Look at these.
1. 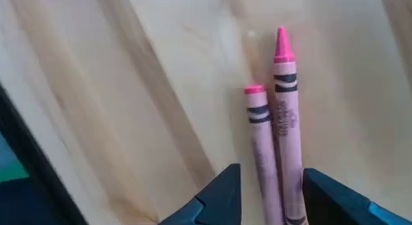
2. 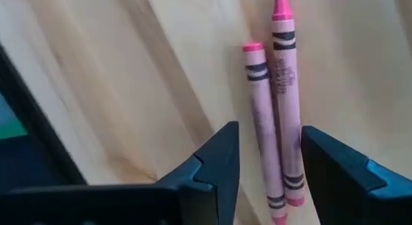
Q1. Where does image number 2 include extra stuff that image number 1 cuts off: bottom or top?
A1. bottom

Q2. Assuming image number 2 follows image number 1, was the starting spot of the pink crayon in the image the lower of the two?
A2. yes

